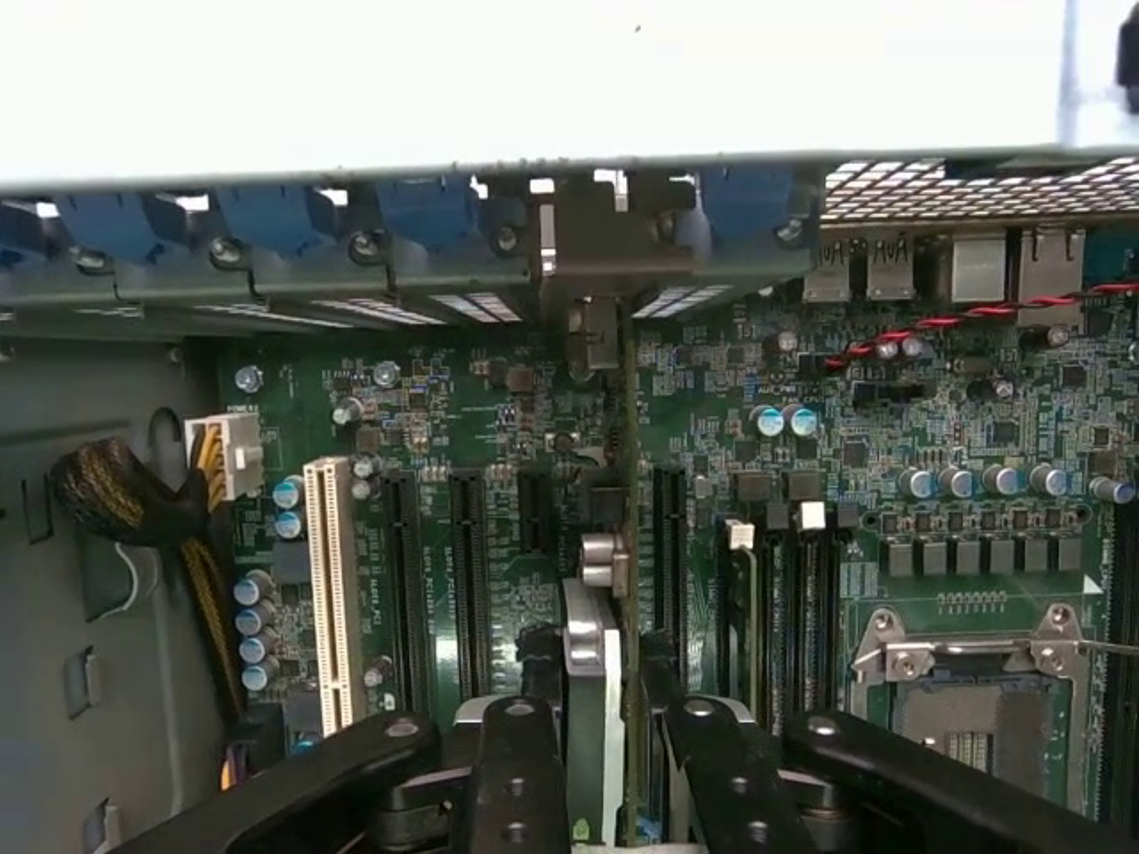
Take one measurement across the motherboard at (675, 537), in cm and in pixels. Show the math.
Real span ~ 27.7 cm
Edges: (236, 520), (1122, 556)
Span in the image = sqrt((1122 - 236)**2 + (556 - 520)**2) = 887 px
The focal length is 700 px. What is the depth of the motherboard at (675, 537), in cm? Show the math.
Distance from the camera = focal length * real span / span in the image = 700 * 27.7 / 887 = 21.9 cm
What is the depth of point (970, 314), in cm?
16.6
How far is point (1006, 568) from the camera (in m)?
0.213
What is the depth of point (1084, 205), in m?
0.161
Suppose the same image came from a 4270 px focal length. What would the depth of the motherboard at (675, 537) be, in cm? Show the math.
Distance from the camera = focal length * real span / span in the image = 4270 * 27.7 / 887 = 133.3 cm
